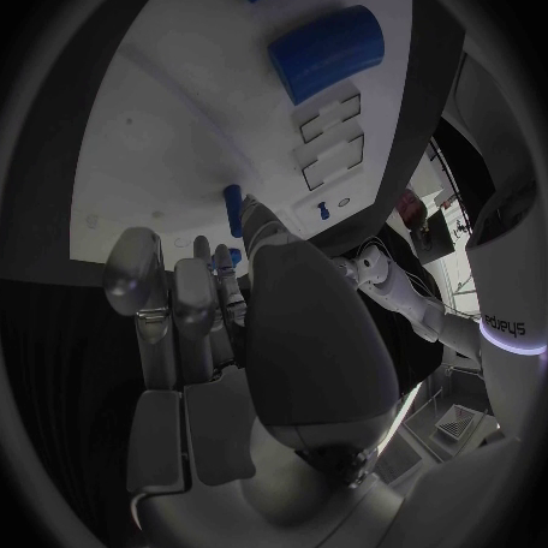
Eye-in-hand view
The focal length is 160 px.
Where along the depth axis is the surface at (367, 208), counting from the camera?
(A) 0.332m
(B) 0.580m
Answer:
(A)
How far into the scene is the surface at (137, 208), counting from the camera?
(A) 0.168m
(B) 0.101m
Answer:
(B)
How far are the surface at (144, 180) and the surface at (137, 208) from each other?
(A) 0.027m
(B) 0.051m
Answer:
(A)
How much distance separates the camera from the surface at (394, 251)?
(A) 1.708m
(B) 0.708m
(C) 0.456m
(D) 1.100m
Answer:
(D)
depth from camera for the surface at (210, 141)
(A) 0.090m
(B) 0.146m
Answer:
(A)
